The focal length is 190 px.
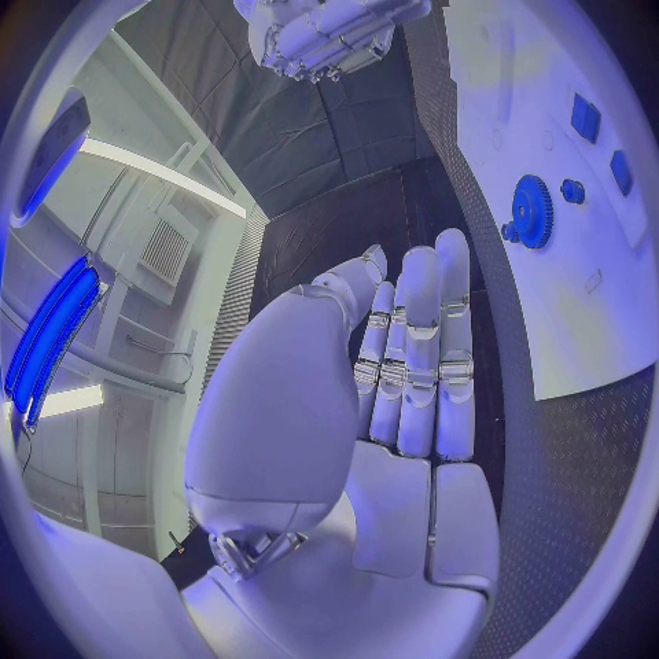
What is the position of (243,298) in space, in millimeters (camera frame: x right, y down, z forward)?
(-575, -167, 1104)

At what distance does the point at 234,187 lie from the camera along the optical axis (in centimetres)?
197.9

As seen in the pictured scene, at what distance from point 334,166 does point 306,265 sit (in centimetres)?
61.0

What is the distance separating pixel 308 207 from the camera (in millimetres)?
1143

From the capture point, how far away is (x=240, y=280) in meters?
1.174

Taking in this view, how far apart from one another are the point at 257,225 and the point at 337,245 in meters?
0.804

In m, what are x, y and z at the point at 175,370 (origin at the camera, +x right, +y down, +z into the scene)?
(-1.530, 0.302, 1.397)

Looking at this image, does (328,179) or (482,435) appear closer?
(482,435)

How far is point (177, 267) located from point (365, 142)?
5.819 ft

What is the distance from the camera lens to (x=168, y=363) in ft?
4.766

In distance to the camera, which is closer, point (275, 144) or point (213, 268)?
point (275, 144)

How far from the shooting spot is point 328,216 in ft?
3.408

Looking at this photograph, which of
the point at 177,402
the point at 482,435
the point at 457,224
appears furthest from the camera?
the point at 177,402

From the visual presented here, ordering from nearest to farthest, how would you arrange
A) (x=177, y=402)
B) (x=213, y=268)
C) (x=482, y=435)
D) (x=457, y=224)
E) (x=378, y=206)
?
1. (x=482, y=435)
2. (x=457, y=224)
3. (x=378, y=206)
4. (x=177, y=402)
5. (x=213, y=268)

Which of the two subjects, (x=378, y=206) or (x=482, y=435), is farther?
(x=378, y=206)

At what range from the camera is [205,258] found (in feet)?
5.552

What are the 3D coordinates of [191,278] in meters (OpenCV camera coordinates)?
(-1.545, -0.464, 1.648)

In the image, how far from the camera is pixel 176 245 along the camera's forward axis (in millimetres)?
1281

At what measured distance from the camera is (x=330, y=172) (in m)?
1.074

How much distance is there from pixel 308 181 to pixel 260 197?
38.4cm

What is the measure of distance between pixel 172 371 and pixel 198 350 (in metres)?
0.462

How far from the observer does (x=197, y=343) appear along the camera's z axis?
1374mm

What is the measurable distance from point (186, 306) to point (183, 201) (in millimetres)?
893
